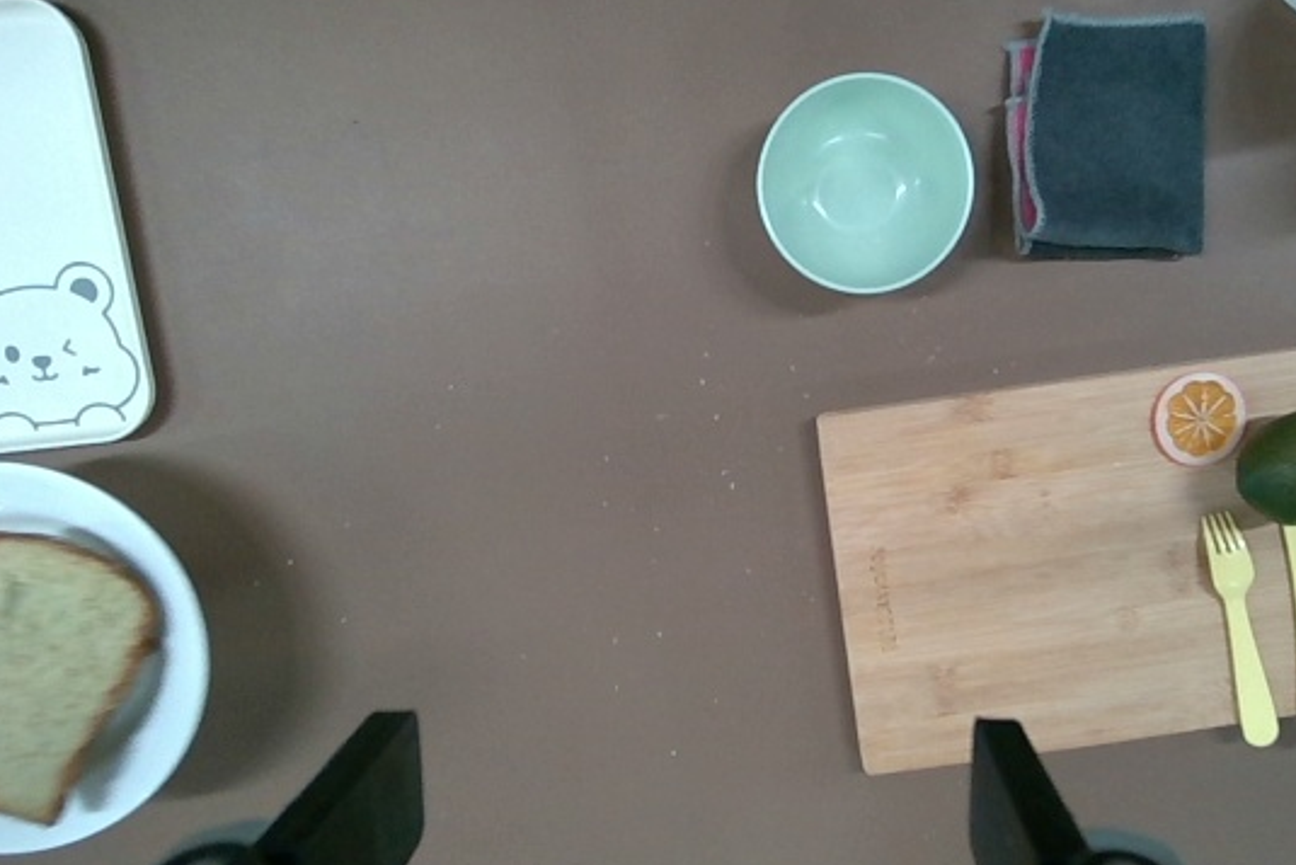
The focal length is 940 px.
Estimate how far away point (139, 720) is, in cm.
57.2
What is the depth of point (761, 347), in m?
0.583
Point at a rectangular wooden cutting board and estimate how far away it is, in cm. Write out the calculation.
Pixel: (1021, 570)
Edges: (1080, 382), (1128, 737)
Span in the image = √((1128 - 1080)² + (737 - 382)²) = 358 px
True span ≈ 23.5 cm
Distance from the camera = focal length · true span / span in the image = 940 · 23.5 / 358 = 61.7 cm
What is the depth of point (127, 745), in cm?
57.3
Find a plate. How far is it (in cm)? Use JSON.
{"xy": [148, 732], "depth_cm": 57.1}
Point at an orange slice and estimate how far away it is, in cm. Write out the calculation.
Pixel: (1200, 413)
Edges: (1154, 419), (1246, 419)
Span in the image = 1246 - 1154 = 92 px
True span ≈ 5.7 cm
Distance from the camera = focal length · true span / span in the image = 940 · 5.7 / 92 = 58.2 cm
